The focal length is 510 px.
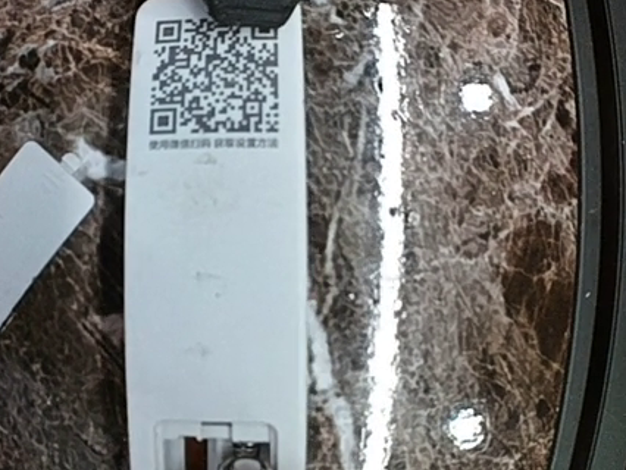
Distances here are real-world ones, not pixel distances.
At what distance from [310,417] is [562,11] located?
14.0 cm

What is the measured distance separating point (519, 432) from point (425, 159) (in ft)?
0.28

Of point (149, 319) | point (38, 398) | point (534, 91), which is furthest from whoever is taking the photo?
point (534, 91)

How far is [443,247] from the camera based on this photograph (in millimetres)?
129

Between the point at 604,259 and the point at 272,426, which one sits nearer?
the point at 272,426

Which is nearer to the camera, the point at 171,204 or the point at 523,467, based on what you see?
the point at 171,204

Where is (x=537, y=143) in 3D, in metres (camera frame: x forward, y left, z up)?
(0.133, -0.064, 0.026)

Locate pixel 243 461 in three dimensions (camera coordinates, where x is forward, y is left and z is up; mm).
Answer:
(88, 12, -43)

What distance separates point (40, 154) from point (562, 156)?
0.462 feet

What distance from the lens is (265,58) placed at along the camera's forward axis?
0.09 meters

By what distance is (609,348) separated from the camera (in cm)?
14.2

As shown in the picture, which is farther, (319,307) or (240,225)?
(319,307)

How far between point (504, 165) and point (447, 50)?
0.113 feet

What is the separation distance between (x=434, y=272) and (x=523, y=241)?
0.095 ft

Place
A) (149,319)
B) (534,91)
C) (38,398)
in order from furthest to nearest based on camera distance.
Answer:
1. (534,91)
2. (38,398)
3. (149,319)

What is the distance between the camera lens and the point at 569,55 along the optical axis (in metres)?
0.14

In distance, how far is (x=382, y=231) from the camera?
12.6cm

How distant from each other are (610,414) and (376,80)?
131mm

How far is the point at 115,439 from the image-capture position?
11.7 cm

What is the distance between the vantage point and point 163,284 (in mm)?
91

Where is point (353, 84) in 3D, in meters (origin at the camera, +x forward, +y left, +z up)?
(0.123, -0.011, 0.038)

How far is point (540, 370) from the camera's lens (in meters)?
0.14

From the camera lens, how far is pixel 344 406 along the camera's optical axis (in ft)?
0.41
